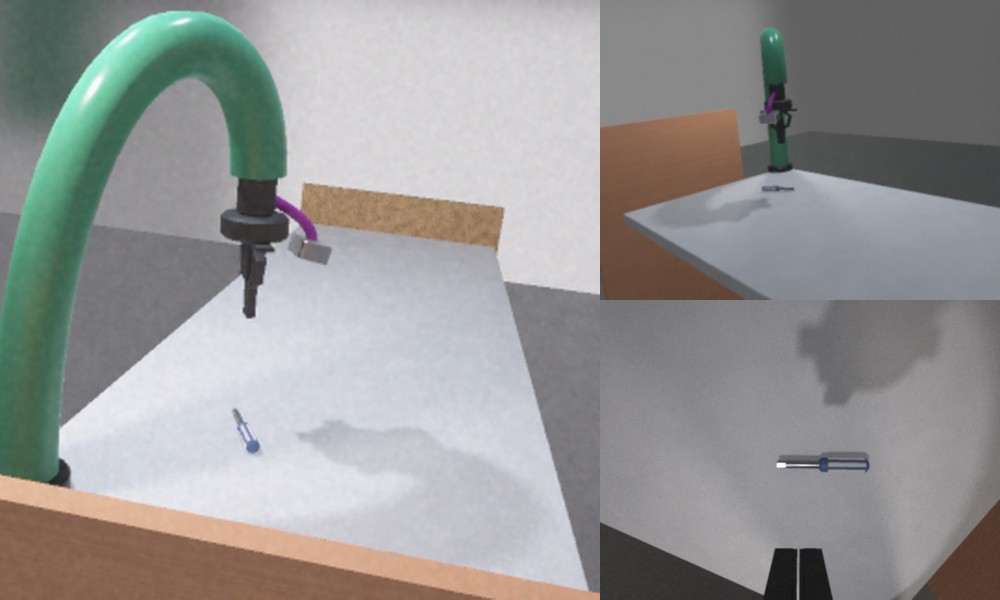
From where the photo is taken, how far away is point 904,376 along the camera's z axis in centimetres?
20.4

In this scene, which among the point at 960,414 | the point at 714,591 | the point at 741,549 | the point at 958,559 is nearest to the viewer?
the point at 960,414

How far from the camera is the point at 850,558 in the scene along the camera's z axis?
257 millimetres

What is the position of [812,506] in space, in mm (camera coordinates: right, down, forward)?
(15, 70, 240)

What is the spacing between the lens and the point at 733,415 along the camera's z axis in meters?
0.216

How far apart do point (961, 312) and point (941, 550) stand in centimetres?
27.5

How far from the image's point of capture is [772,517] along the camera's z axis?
0.244 m

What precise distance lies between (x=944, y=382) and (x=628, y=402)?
1.124 feet

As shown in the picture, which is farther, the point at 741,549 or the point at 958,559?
the point at 958,559

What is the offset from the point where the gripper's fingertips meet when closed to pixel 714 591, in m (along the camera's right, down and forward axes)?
(-0.547, 0.869, 1.169)

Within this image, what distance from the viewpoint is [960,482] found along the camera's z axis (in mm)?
231

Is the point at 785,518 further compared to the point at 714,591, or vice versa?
the point at 714,591

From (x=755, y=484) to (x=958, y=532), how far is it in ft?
0.862

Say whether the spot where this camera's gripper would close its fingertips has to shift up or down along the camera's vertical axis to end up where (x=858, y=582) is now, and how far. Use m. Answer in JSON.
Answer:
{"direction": "down", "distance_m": 0.135}

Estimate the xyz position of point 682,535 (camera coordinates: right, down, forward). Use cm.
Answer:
(-15.3, 11.1, 25.2)

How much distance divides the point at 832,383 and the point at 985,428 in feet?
0.584

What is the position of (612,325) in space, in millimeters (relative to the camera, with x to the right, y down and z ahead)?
(-190, -126, 196)

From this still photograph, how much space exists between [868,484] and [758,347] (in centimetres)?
19.5

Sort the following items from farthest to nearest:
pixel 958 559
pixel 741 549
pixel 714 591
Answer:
pixel 714 591 > pixel 958 559 > pixel 741 549

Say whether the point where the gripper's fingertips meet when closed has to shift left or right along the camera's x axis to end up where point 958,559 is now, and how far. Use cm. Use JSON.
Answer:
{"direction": "right", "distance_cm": 42.4}

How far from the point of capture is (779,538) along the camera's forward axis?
25.1cm

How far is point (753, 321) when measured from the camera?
0.636 ft

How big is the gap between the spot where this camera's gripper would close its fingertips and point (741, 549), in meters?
0.206

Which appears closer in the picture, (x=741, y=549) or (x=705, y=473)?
(x=705, y=473)

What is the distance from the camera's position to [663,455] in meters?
0.227

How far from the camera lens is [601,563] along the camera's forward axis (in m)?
1.213

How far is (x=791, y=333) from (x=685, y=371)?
0.388ft
